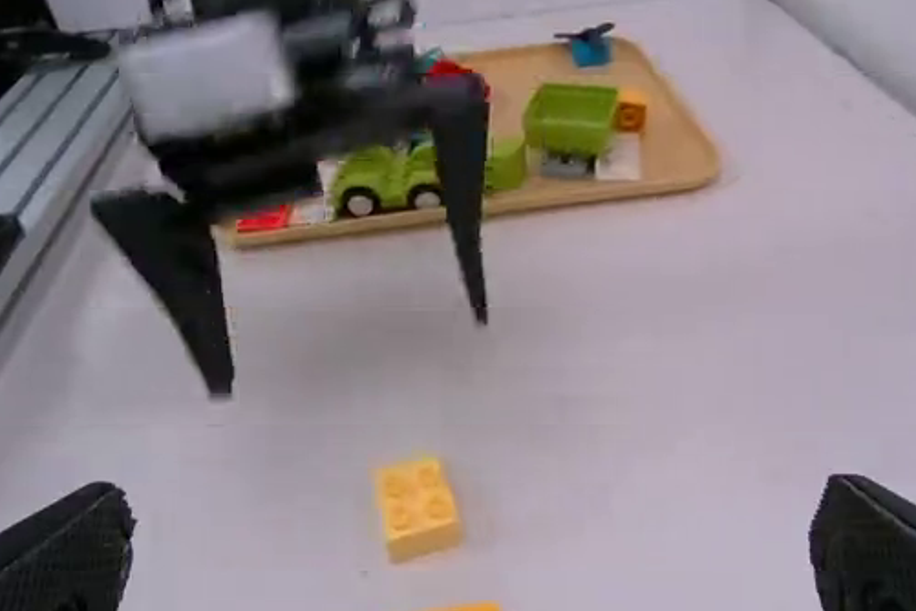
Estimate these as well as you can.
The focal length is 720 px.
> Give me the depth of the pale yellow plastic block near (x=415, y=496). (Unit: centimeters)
Looks like 31.8 cm.
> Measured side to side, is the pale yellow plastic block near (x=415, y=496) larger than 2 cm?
Yes
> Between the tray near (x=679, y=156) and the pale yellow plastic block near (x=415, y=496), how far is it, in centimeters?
Looks like 34.5 cm.
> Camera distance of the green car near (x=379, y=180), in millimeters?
Somewhere near 508 mm.
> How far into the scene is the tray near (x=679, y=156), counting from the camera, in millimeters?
547 mm or so.
